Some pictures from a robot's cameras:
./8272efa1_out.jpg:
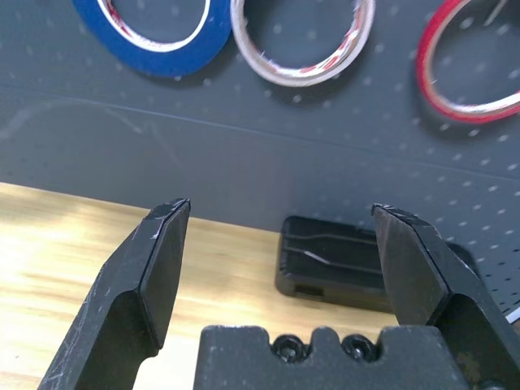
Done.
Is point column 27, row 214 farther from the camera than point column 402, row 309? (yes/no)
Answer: yes
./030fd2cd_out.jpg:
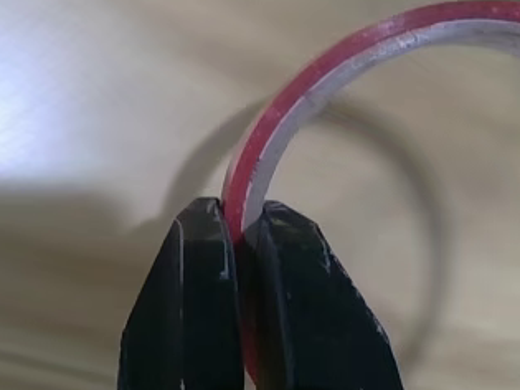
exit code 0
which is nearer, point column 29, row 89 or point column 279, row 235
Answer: point column 279, row 235
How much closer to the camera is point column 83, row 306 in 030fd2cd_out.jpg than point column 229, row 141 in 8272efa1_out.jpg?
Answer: 5.3 in
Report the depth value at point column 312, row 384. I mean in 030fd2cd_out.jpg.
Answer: 3.2 in
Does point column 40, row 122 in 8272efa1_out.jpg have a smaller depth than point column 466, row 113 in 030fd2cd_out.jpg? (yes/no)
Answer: no
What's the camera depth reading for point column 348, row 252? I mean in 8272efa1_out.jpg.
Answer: 12.6 in
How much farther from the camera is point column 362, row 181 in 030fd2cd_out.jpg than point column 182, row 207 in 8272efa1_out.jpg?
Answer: 3.5 in
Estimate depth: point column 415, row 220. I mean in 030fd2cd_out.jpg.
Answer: 8.3 in
